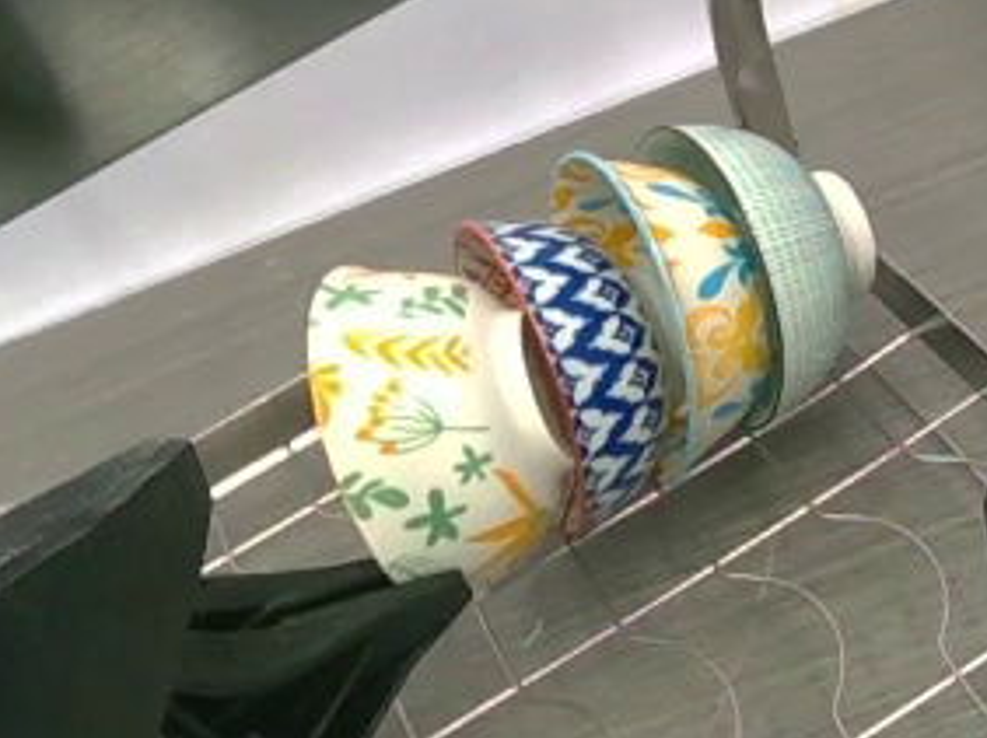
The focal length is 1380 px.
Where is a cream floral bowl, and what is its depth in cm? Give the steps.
Pixel: (456, 470)
Endpoints: (387, 274), (490, 582)
Size in the image = √((490 − 387)² + (582 − 274)²) = 325 px
Actual size ≈ 10.2 cm
Depth = focal length × actual size / size in the image = 1380 × 10.2 / 325 = 43.3 cm
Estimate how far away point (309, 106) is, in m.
0.73
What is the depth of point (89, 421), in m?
0.69
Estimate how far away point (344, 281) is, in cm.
43.6
